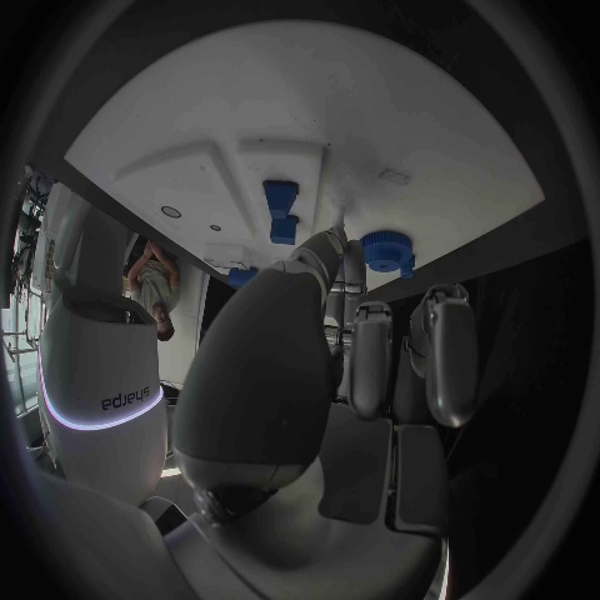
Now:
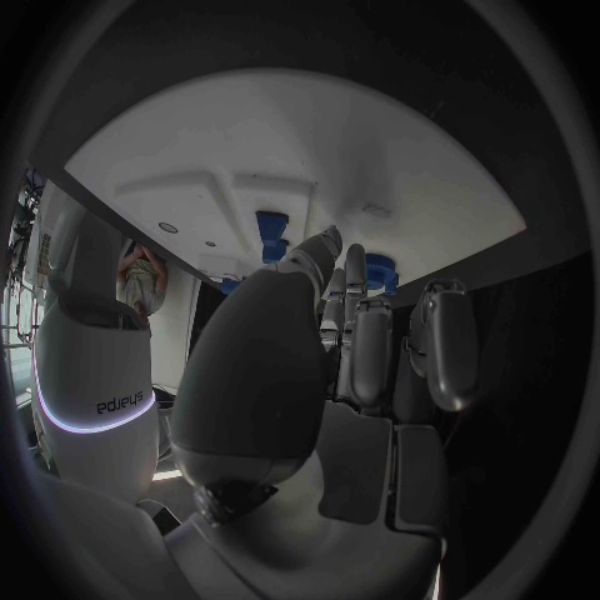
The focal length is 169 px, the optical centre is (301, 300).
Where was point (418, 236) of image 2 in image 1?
[436, 209]
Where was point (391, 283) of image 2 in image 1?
[407, 264]
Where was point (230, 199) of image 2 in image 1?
[235, 172]
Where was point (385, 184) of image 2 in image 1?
[403, 145]
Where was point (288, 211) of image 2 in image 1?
[298, 179]
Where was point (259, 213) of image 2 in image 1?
[266, 182]
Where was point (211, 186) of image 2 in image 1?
[214, 156]
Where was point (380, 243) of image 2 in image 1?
[396, 217]
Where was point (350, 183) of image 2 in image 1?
[365, 144]
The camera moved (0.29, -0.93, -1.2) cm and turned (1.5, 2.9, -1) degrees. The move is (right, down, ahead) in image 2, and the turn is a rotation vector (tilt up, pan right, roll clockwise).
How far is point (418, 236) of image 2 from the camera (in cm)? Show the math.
In image 1: (436, 209)
Lens distortion: too large to triangulate
Estimated depth: about 11.4 cm
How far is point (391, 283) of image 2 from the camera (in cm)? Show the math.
In image 1: (407, 264)
Lens distortion: too large to triangulate
Estimated depth: about 18.1 cm
